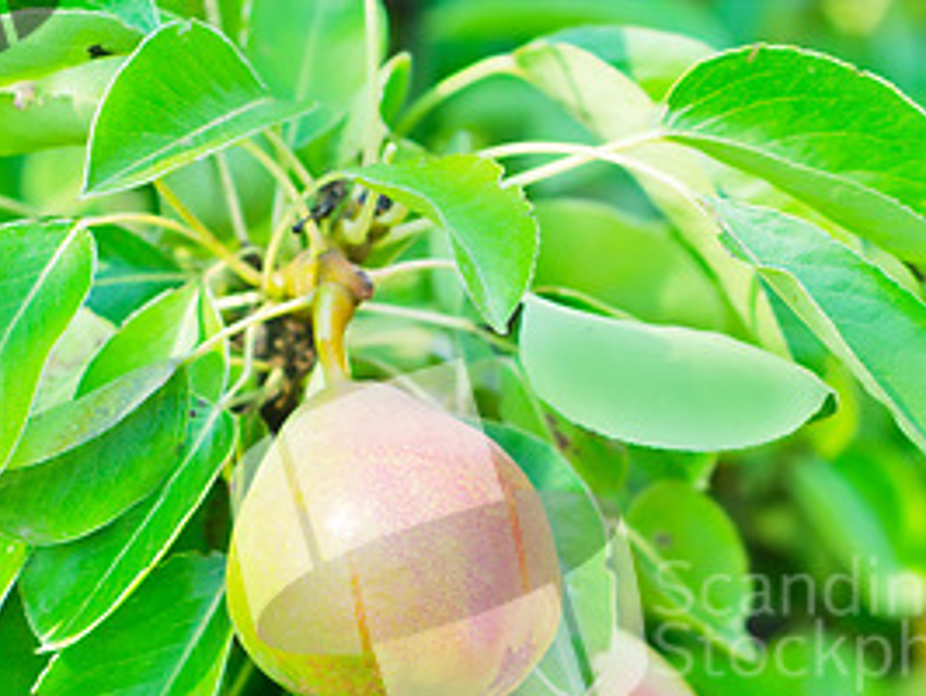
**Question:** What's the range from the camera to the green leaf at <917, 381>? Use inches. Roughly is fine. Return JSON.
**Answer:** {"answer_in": 18}

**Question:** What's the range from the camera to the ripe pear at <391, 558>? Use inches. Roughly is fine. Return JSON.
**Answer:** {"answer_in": 18}

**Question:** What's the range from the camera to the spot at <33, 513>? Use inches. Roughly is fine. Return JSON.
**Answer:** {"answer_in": 19}

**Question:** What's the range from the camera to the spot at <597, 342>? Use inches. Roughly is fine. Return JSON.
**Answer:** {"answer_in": 19}

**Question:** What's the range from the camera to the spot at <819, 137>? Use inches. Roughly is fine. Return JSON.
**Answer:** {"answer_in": 19}

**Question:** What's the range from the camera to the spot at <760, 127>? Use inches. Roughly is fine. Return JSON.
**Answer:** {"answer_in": 19}

